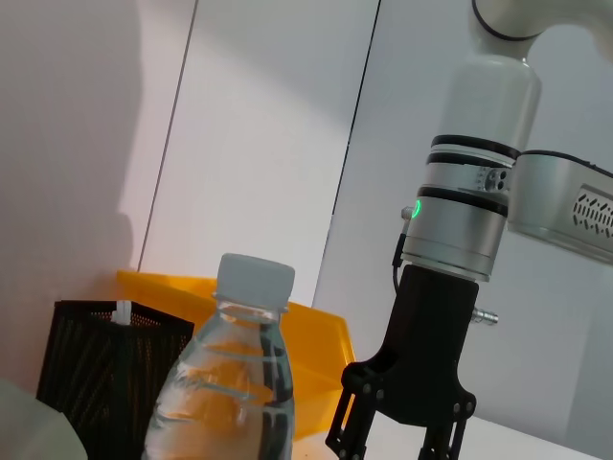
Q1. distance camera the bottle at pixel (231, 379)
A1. From where the picture was taken, the bottle at pixel (231, 379) is about 227 millimeters away.

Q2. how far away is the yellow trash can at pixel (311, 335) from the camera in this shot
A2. The distance from the camera to the yellow trash can at pixel (311, 335) is 586 millimeters.

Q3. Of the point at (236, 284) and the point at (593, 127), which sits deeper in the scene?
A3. Of the point at (236, 284) and the point at (593, 127), the one sitting further away is the point at (593, 127).

